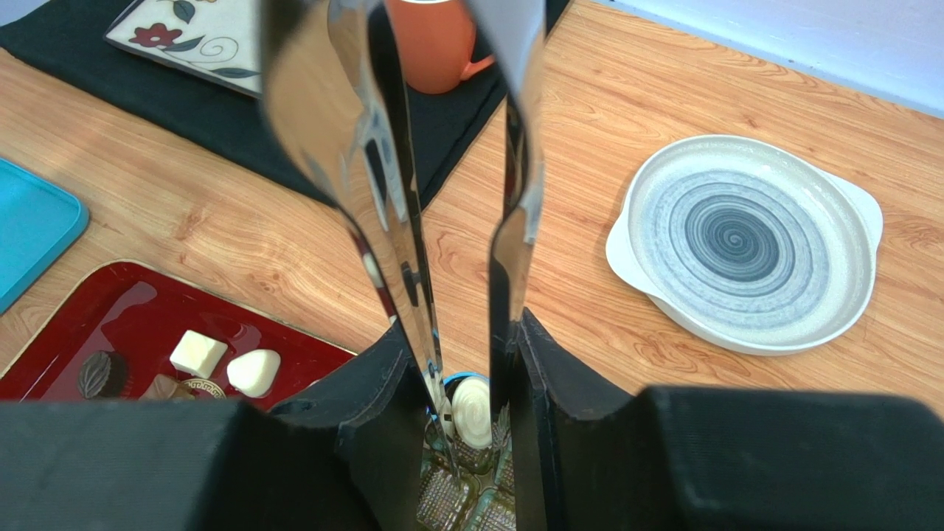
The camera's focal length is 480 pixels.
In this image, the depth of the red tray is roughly 34.9 cm.
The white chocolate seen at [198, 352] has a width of 2.9 cm.
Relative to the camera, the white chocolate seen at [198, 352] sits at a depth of 32.1 cm.
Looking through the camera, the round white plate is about 37.4 cm away.
